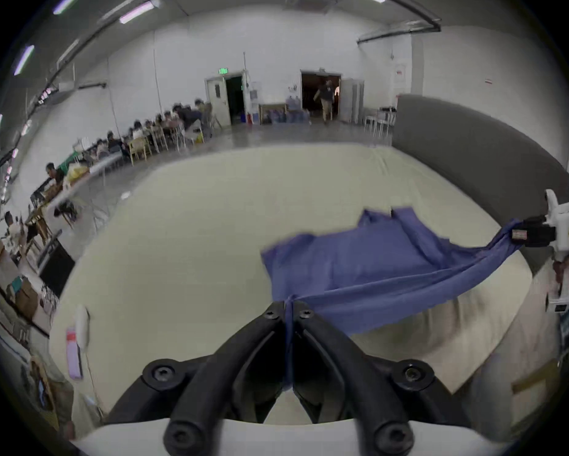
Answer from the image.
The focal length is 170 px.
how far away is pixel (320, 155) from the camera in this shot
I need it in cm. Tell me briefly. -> The depth of pixel (320, 155) is 82 centimeters.
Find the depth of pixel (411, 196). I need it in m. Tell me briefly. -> From the lens, pixel (411, 196) is about 0.55 meters away.
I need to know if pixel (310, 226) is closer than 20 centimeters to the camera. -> No
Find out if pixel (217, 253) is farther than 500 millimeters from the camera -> No
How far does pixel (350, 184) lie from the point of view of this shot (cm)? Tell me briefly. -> In this image, the depth of pixel (350, 184) is roughly 60 centimeters.
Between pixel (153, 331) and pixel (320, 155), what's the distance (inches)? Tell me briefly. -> The straight-line distance between pixel (153, 331) and pixel (320, 155) is 37 inches.
